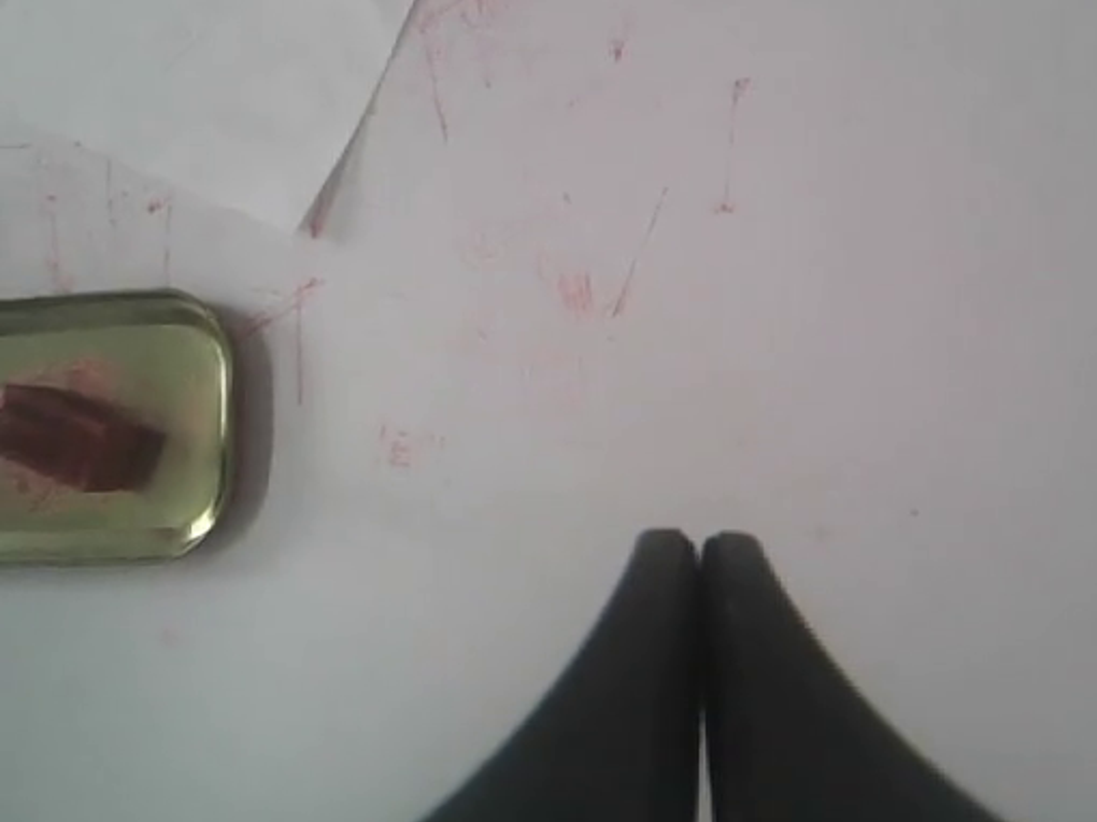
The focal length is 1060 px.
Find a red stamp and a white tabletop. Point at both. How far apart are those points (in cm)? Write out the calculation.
Red stamp: at (84, 442), depth ≈ 33.4 cm
White tabletop: at (1033, 293), depth ≈ 28.7 cm
Offset across the image ≈ 28.4 cm
Depth offset = 33.4 - 28.7 = 4.7 cm
Total distance = √(offset across the image² + depth offset²) = √(28.4² + 4.7²) = 28.8 cm
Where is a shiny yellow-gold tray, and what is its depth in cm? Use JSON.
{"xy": [205, 412], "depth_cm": 33.4}
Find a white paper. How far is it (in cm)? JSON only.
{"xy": [196, 35], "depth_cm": 36.2}
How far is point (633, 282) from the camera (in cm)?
30.9
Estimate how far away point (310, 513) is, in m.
0.321
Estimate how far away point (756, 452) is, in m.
0.294
